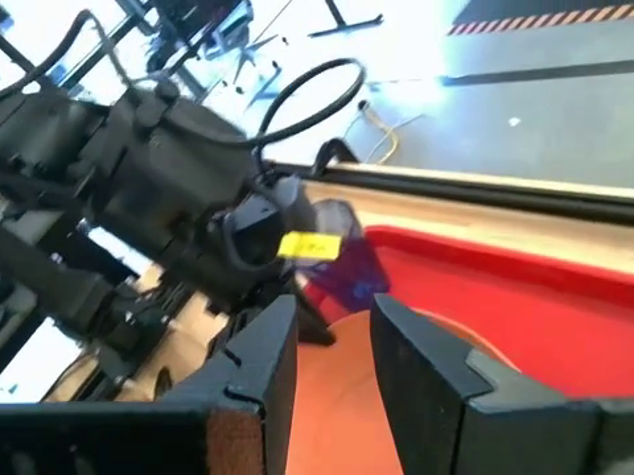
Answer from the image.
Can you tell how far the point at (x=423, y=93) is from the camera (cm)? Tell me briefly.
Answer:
226.1 cm or so.
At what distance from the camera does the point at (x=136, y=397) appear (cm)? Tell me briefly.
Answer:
Around 60.5 cm.
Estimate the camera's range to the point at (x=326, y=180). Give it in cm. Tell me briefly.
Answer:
Roughly 68.0 cm.
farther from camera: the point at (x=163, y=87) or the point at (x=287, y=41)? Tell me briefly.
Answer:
Looks like the point at (x=287, y=41).
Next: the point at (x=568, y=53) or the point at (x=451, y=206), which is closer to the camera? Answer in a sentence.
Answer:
I'd say the point at (x=451, y=206).
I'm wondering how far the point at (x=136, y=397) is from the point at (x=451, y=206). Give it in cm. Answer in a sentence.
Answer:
It's about 50.8 cm.
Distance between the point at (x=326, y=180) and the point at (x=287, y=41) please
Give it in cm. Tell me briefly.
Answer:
Roughly 341.9 cm.
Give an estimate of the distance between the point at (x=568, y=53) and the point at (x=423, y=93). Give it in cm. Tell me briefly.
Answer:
Looks like 65.5 cm.
